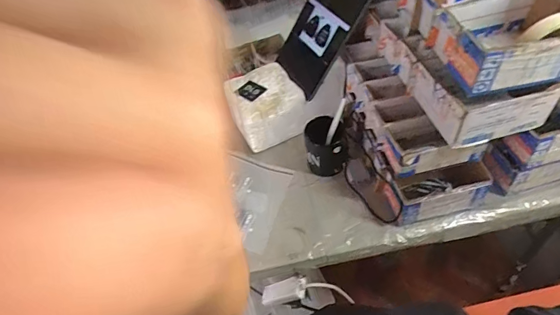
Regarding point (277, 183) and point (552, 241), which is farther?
point (552, 241)

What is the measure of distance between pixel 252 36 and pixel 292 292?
0.87 metres

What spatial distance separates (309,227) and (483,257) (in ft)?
2.99

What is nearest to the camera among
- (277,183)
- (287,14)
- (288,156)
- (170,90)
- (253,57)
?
(170,90)

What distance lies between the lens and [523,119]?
56.1cm

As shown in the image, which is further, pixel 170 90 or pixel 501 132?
pixel 501 132

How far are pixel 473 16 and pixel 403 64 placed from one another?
139mm

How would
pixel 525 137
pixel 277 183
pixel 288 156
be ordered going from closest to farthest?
pixel 525 137
pixel 277 183
pixel 288 156

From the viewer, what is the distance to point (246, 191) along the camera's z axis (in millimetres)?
782

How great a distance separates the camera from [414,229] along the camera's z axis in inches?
26.63

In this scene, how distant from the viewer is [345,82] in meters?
0.79

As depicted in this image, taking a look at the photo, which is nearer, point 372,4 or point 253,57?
point 372,4

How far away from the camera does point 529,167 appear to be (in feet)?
2.08

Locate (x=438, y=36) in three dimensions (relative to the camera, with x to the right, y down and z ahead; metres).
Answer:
(0.243, -0.186, 0.577)

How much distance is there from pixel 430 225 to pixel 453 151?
15.5 centimetres

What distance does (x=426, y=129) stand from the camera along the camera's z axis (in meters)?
0.66

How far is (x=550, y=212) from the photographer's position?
69.2 centimetres

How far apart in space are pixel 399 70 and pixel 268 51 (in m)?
0.47

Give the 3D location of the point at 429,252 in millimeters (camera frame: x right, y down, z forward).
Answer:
(546, 348, 1376)

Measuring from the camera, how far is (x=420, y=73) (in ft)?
1.99

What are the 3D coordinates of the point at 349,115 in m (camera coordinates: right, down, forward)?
(0.151, -0.093, 0.820)

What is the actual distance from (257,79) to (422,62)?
1.195 feet

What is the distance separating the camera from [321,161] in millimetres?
752
